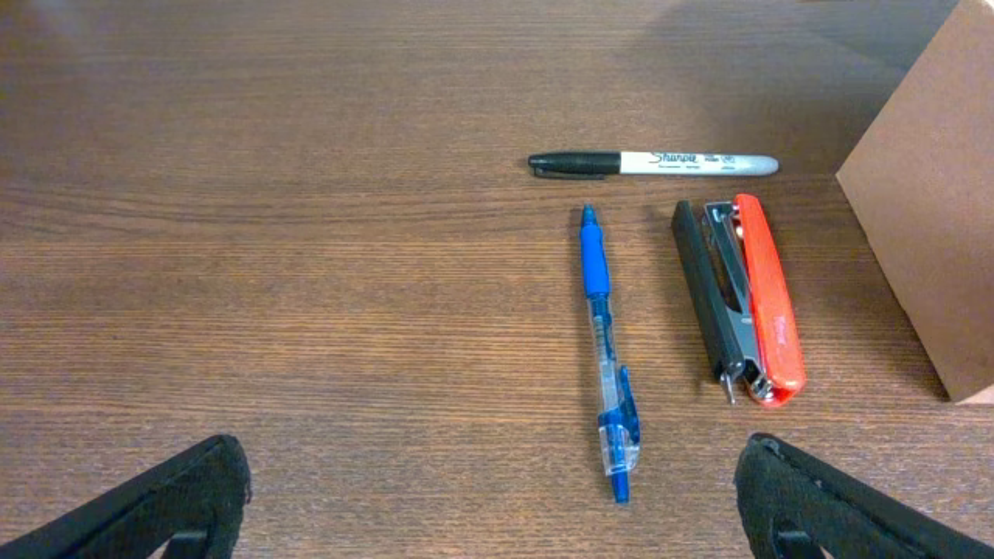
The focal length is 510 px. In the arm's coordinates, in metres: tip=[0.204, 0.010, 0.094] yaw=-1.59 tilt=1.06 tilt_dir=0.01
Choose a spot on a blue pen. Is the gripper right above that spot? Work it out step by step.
Blue pen: at (618, 416)
Where the gripper would land: (508, 540)
Offset right in the picture ≈ 0.045 m
Offset up in the picture ≈ 0.043 m
Picture right, in the arm's axes = (cos(yaw), sin(yaw)) = (cos(-1.59), sin(-1.59)) = (-0.019, -1.000)
Picture up, in the arm's axes = (-sin(yaw), cos(yaw)) = (1.000, -0.019)
Move = offset right · picture right + offset up · picture up = 0.045 · (-0.019, -1.000) + 0.043 · (1.000, -0.019) = (0.042, -0.046) m
New position = tip + move = (0.204, 0.010) + (0.042, -0.046) = (0.246, -0.036) m
Distance to move = √(0.042² + (-0.046)²) = 0.062 m
Lined up (within 0.02 m)? 0.062 ≥ 0.02, so no
